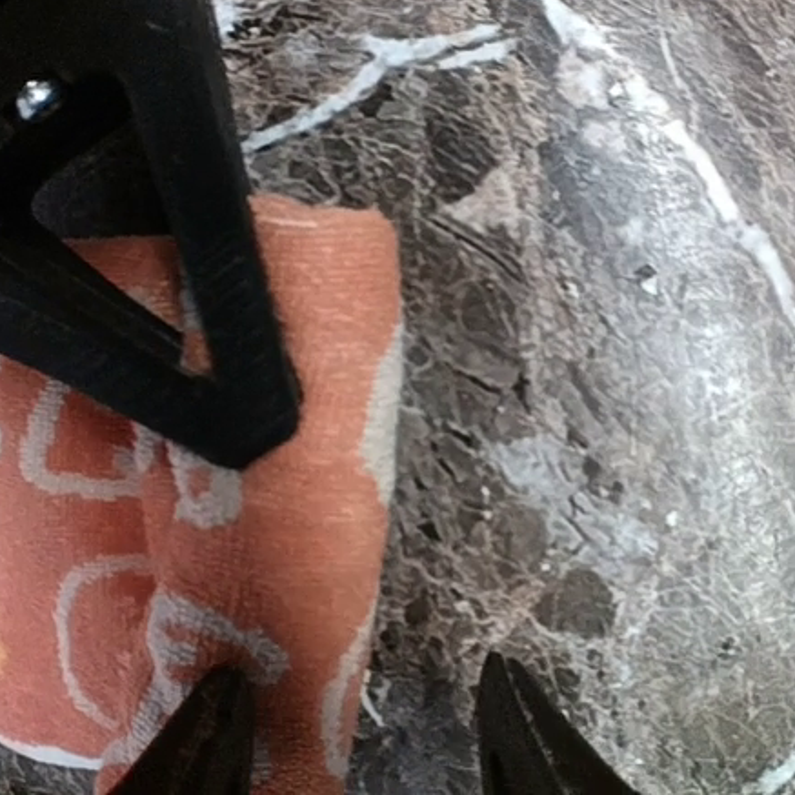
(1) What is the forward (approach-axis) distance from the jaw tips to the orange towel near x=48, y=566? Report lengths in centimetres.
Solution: 2.9 centimetres
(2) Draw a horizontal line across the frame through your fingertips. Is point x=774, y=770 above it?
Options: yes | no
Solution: no
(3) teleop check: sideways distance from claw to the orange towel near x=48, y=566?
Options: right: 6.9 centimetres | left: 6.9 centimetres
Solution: left: 6.9 centimetres
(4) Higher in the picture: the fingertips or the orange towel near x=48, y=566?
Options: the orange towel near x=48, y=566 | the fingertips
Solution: the orange towel near x=48, y=566
